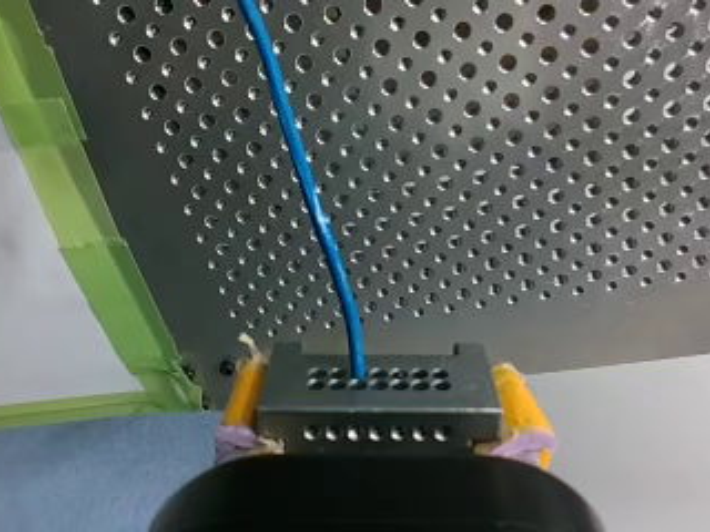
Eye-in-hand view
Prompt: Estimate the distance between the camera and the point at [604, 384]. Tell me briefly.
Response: Measured from the camera, the point at [604, 384] is 57.7cm away.

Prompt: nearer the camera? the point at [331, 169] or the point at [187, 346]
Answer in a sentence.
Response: When the point at [331, 169] and the point at [187, 346] are compared by distance to the camera, the closer is the point at [331, 169].

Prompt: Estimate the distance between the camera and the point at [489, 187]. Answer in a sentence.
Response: The photo places the point at [489, 187] at a depth of 37.8cm.

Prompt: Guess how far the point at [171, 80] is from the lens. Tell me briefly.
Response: The point at [171, 80] lies at roughly 35.4cm from the camera.

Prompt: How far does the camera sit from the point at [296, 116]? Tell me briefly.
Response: The depth at the point at [296, 116] is 36.0cm.

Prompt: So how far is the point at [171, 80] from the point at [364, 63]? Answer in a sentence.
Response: Taking depth into account, the point at [171, 80] and the point at [364, 63] are 10.1cm apart.

